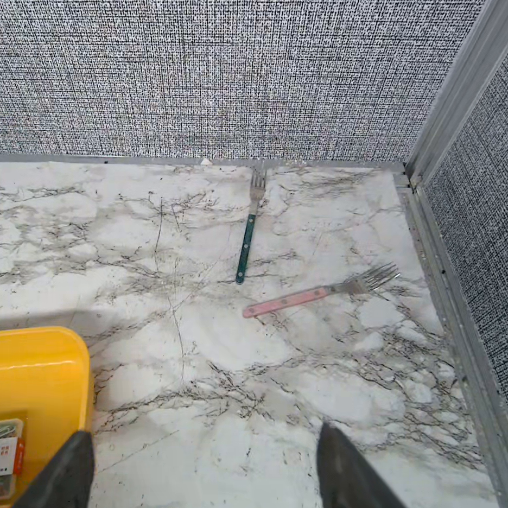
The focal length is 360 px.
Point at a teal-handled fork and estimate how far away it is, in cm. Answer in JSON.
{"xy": [257, 188], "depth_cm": 62.8}
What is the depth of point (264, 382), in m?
0.444
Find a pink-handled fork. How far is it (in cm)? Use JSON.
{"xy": [376, 276], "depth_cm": 52.3}
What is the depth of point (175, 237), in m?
0.574
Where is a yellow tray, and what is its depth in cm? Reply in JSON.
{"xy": [14, 373], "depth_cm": 45.2}
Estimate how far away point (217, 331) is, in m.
0.483
